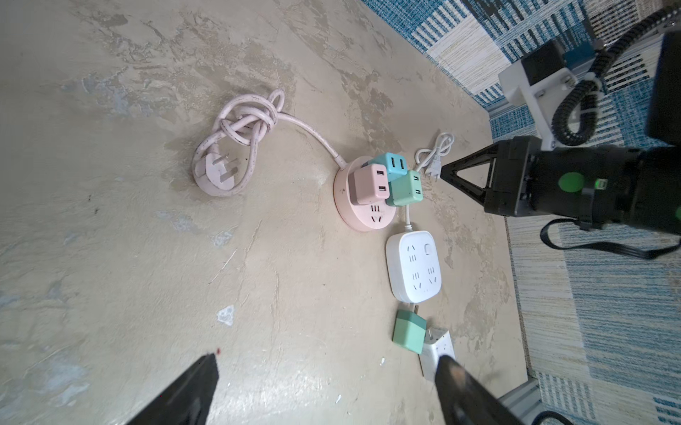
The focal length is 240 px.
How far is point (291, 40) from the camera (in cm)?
34.4
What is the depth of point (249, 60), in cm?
30.0
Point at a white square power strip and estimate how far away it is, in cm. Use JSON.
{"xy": [410, 248], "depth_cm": 36.5}
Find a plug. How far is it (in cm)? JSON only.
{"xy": [370, 191], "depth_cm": 27.7}
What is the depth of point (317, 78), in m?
0.360
